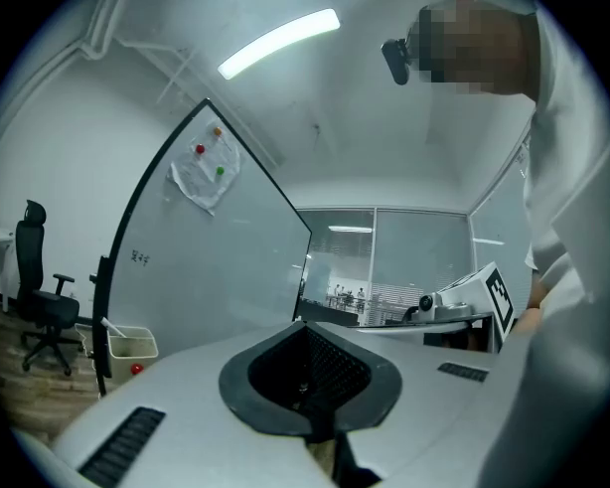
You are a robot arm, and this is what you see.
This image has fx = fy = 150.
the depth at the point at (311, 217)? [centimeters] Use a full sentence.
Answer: The camera sees the point at (311, 217) at a depth of 228.8cm.
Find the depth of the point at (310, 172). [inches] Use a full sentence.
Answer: The range from the camera to the point at (310, 172) is 101.1in.
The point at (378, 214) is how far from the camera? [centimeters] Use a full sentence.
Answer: The camera sees the point at (378, 214) at a depth of 190.8cm.
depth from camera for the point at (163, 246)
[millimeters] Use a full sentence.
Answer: From the viewpoint of this photo, the point at (163, 246) is 328mm away.
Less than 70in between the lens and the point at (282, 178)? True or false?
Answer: false
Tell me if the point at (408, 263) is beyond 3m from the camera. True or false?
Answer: false
